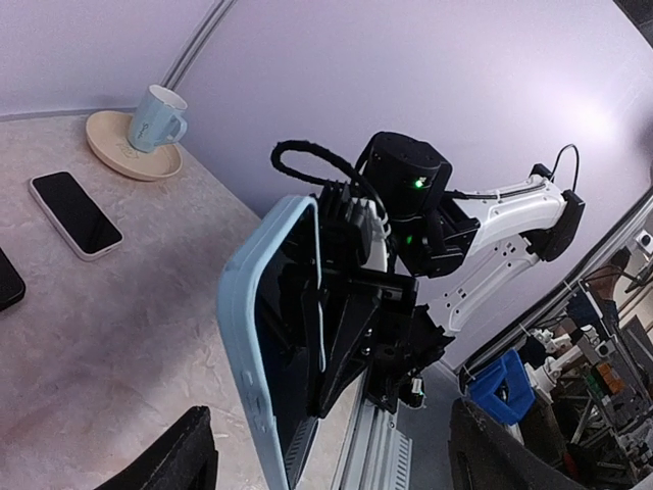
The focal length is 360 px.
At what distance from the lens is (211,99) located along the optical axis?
0.775 metres

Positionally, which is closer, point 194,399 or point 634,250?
point 194,399

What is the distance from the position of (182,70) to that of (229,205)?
0.382 meters

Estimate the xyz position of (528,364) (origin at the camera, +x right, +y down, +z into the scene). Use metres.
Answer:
(0.818, 0.487, 1.264)

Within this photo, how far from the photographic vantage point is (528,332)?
2.456 feet

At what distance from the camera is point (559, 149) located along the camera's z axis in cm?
63.4

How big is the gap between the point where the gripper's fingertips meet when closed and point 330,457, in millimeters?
377

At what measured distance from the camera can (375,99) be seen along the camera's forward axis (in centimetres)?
69.6

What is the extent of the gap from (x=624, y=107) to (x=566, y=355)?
100.4 cm

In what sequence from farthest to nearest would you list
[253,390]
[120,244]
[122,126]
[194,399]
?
[122,126] → [120,244] → [194,399] → [253,390]

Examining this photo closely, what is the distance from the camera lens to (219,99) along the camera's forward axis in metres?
0.770

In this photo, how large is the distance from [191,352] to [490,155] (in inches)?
25.62

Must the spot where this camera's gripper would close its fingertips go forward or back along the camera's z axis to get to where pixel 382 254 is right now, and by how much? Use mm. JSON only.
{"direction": "forward", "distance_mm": 148}

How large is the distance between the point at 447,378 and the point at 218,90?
865mm

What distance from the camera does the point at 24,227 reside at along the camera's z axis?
0.320 metres

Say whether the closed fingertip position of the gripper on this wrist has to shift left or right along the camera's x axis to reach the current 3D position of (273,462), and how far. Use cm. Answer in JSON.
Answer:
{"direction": "left", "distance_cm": 2.3}

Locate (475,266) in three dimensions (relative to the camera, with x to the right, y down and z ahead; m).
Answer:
(0.236, 0.034, 0.541)

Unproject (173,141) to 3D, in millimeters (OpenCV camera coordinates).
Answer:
(-274, -185, 585)

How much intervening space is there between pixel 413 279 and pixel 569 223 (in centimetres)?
33.3

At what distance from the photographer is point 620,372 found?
2785 mm

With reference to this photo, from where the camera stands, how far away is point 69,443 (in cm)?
21.6

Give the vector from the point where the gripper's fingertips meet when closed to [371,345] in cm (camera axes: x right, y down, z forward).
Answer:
(2.9, 1.8, 14.6)

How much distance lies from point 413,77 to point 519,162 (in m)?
0.282

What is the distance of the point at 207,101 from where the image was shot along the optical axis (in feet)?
2.553

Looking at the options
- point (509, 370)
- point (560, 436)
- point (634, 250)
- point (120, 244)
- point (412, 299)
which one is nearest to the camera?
point (412, 299)

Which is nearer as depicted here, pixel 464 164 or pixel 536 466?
pixel 536 466

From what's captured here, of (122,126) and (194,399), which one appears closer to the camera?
(194,399)
